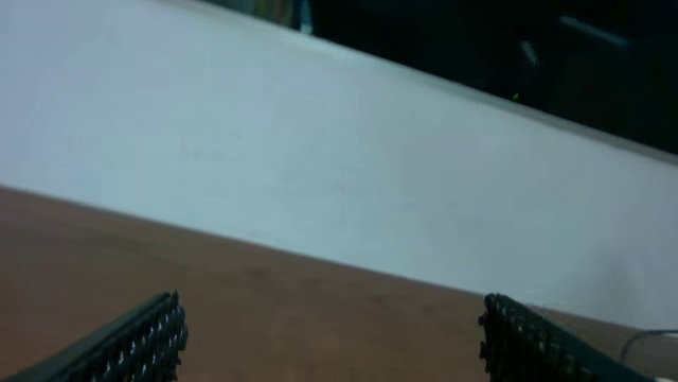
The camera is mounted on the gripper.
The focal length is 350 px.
Give the depth of the point at (521, 38) relative to the camera. Measure in centimetres. Use a full sentence.
Answer:
Relative to the camera, the point at (521, 38) sits at a depth of 64 cm.
Depth check: which is nearer the camera, the point at (125, 167) or the point at (571, 258)? Use a full sentence.
Answer:
Measured from the camera, the closer of the point at (125, 167) and the point at (571, 258) is the point at (125, 167).
Work out how far the point at (477, 300) is from the camera's viewpoint. Measure in centimetres. Use a full sentence.
Answer:
The distance from the camera to the point at (477, 300) is 68 cm.
Could you estimate how far the point at (18, 160) is from the camera? Measure in centimetres. Use a full sentence.
Answer:
From the lens, the point at (18, 160) is about 56 cm away.
The point at (369, 186) is how far from the camera? Measure in centimetres. Use a full sentence.
Answer:
The distance between the lens and the point at (369, 186) is 64 cm.
